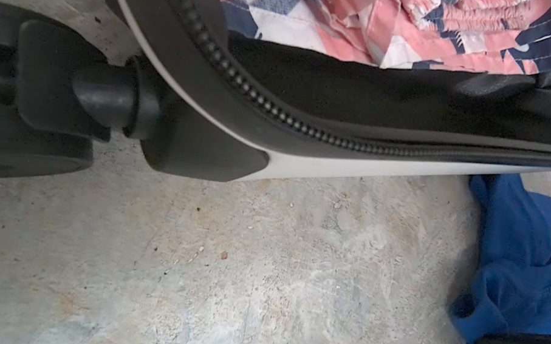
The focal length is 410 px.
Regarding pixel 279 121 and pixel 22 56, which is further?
pixel 22 56

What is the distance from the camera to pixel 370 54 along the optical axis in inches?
8.02

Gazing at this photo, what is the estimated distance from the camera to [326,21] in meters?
0.188

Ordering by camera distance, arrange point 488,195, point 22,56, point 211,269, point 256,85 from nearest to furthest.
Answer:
1. point 256,85
2. point 22,56
3. point 211,269
4. point 488,195

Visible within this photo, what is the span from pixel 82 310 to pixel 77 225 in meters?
0.032

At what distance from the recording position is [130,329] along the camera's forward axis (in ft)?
0.582

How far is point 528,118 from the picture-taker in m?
0.311

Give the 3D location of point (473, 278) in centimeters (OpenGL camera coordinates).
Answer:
(14.5, -7.3, -29.0)

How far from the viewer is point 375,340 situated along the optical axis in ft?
0.801

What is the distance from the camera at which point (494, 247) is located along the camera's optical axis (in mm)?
294

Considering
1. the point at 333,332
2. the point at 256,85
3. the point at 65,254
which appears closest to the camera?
the point at 256,85

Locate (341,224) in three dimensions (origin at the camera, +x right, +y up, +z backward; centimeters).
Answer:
(3.9, -2.9, -24.1)

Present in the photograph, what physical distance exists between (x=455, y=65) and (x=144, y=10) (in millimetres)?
231

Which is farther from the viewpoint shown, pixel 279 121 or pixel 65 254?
pixel 65 254

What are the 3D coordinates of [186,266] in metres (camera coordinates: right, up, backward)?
(-0.040, -0.041, -0.192)

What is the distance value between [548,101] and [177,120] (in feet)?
0.985

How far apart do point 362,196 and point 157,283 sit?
129mm

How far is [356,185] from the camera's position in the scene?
251 mm

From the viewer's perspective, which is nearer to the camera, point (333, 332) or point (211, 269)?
point (211, 269)

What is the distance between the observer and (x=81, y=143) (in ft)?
0.437

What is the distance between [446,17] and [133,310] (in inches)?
9.19

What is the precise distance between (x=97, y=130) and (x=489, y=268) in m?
0.269

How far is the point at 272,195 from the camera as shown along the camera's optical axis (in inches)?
8.63
